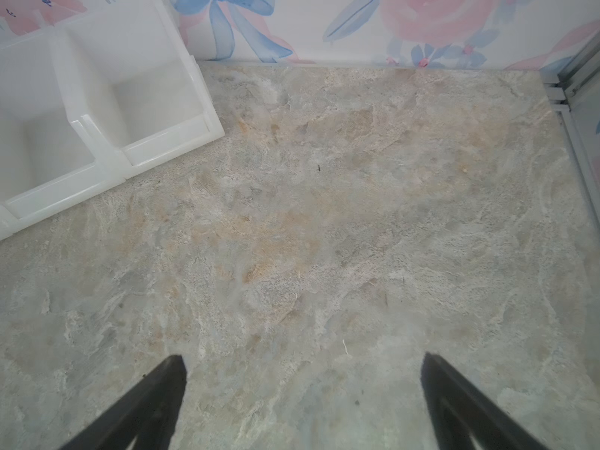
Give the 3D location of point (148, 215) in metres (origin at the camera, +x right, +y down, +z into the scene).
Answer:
(-0.177, -0.011, 0.303)

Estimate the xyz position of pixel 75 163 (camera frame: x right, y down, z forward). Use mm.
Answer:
(-286, -73, 332)

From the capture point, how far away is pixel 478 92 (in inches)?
13.41

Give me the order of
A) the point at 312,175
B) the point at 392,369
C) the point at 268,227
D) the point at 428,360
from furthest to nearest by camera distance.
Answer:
the point at 312,175, the point at 268,227, the point at 392,369, the point at 428,360

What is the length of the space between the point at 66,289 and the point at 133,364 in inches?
4.23

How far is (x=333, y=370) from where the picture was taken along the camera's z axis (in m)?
0.237

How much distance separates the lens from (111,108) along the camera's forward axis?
0.332m

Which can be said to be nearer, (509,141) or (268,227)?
(268,227)

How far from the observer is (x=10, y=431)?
0.232 m

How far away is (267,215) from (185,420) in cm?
19.6

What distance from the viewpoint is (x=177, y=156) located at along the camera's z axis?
1.080 feet

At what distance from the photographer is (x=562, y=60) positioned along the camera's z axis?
348 millimetres

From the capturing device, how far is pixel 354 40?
0.348 m

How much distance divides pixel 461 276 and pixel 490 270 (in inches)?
1.30

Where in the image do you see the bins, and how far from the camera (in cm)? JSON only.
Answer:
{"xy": [79, 128], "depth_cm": 26.1}

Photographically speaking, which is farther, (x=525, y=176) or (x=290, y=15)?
(x=290, y=15)

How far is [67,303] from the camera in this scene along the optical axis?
0.878 ft

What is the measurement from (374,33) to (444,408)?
39.8cm
